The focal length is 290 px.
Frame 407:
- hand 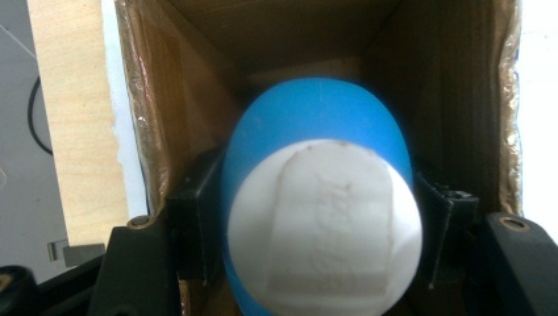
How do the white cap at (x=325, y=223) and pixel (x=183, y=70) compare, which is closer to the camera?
the white cap at (x=325, y=223)
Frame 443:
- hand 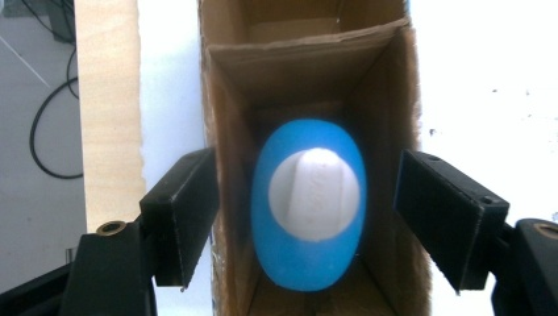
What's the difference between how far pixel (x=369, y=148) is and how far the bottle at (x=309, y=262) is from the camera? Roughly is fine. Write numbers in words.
seven centimetres
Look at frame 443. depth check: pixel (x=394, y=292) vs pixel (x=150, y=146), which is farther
pixel (x=150, y=146)
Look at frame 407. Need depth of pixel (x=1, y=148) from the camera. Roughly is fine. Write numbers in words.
one hundred centimetres
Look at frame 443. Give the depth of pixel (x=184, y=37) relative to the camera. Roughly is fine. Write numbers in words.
thirty-one centimetres
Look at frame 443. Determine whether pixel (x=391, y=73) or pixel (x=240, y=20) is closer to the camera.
pixel (x=391, y=73)
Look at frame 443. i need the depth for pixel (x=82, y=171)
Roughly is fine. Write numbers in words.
one hundred centimetres
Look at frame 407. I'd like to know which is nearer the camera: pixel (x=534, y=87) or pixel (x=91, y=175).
pixel (x=534, y=87)
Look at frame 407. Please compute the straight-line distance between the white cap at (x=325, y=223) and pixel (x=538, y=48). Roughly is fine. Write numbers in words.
twenty-six centimetres
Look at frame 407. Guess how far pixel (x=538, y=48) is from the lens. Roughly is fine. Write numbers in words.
twenty-two centimetres
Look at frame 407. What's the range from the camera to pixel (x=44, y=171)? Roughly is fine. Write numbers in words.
ninety-nine centimetres
